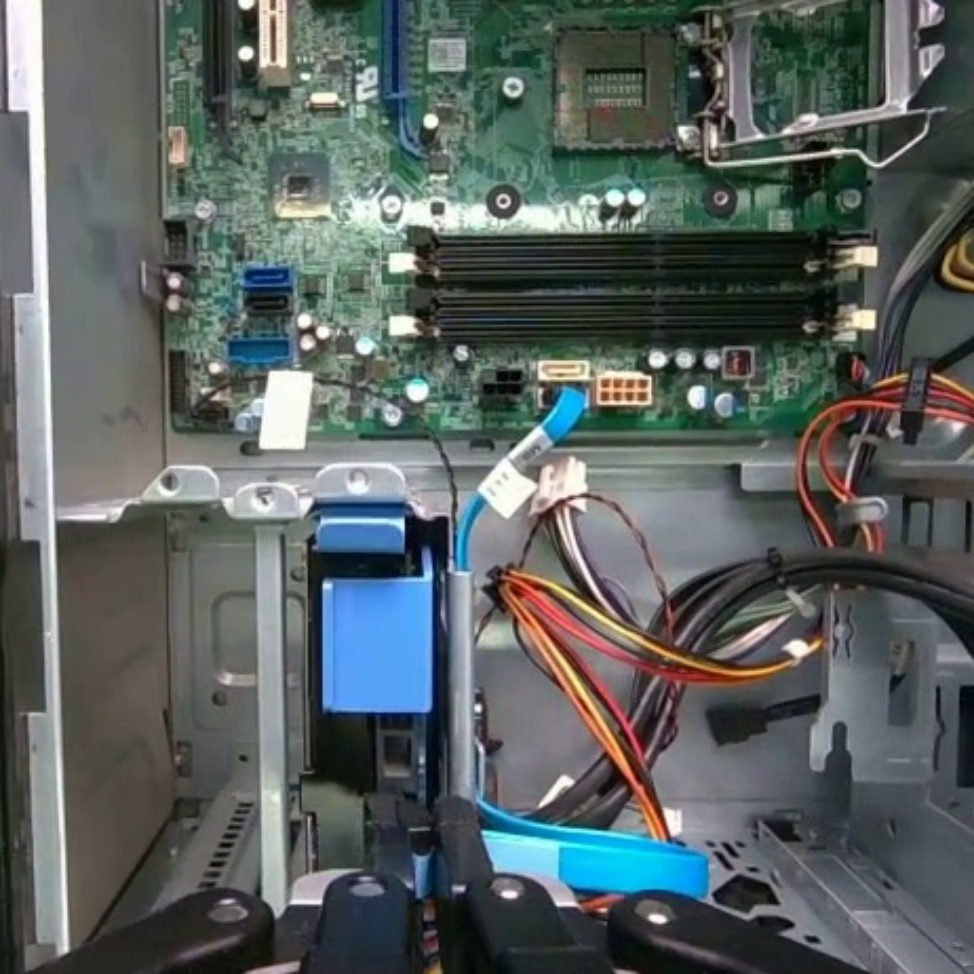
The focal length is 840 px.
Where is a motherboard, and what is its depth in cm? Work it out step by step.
Position in the image: (447, 203)
Endpoints: (167, 213), (863, 213)
Apparent span = 863 − 167 = 696 px
Real span ≈ 24.2 cm
Distance = focal length × real span ÷ apparent span = 840 × 24.2 ÷ 696 = 29.2 cm
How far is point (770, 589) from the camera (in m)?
0.259
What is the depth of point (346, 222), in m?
0.292
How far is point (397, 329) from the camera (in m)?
0.275
